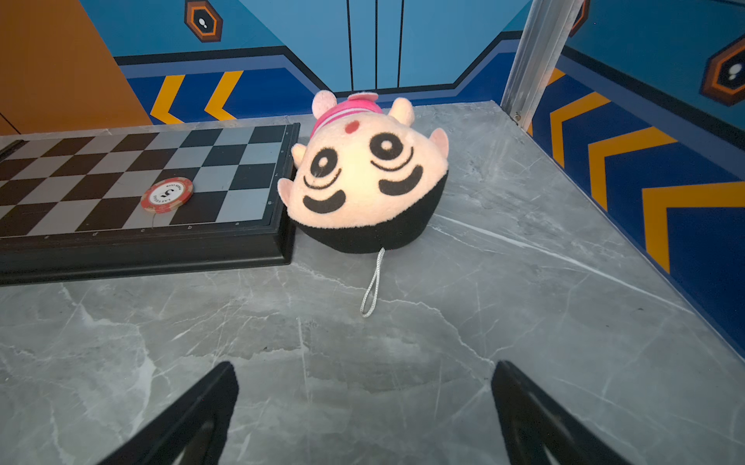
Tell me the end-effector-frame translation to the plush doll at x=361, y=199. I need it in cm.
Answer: left: 0.0, up: 2.7, forward: 9.3
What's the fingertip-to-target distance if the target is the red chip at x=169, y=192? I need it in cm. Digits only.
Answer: 22.1
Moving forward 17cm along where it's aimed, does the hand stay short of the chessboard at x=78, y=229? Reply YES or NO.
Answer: NO
